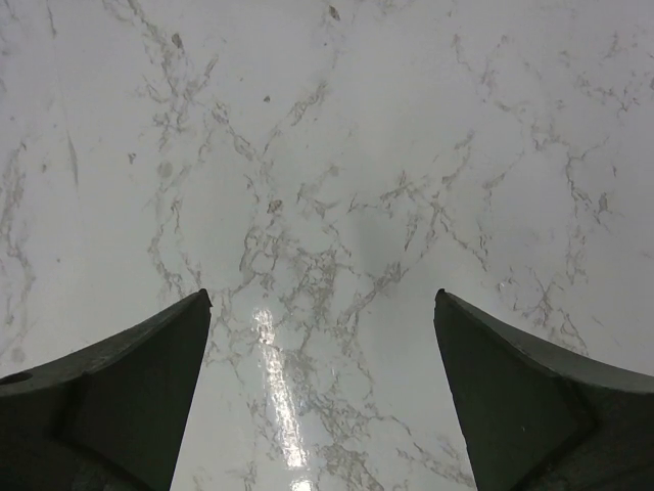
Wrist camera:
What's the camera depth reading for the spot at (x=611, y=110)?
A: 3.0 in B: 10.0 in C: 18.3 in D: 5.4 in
B

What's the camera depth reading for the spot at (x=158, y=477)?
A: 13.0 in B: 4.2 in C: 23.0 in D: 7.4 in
B

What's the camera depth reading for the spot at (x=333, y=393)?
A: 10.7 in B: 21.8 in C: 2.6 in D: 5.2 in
A

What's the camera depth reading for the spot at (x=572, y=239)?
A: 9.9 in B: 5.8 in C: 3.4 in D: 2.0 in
A

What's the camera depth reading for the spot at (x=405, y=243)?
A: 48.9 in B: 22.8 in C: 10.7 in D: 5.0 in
C

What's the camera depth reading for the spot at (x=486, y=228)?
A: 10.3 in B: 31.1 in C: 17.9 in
A

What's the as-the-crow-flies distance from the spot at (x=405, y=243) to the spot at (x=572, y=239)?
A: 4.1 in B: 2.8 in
A

